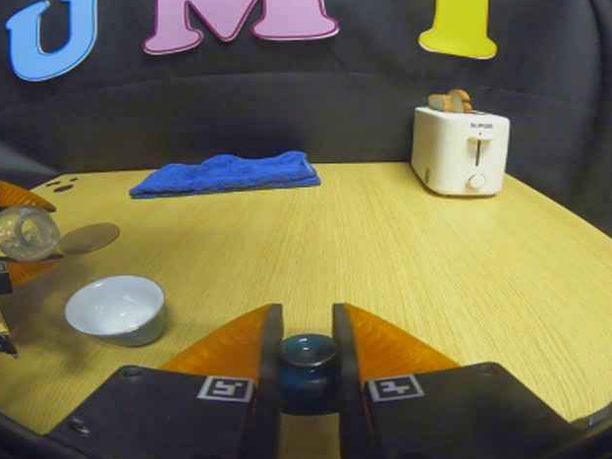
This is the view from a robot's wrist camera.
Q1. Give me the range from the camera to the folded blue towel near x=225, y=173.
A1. The camera is 60.6 centimeters from the folded blue towel near x=225, y=173.

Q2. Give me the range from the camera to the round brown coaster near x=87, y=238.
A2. The camera is 39.9 centimeters from the round brown coaster near x=87, y=238.

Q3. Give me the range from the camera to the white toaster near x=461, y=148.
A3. The camera is 44.2 centimeters from the white toaster near x=461, y=148.

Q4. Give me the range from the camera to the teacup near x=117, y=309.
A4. The camera is 23.7 centimeters from the teacup near x=117, y=309.

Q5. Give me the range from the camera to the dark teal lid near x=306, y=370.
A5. The camera is 10.2 centimeters from the dark teal lid near x=306, y=370.

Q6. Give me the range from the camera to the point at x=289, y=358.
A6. The camera is 10.6 centimeters from the point at x=289, y=358.

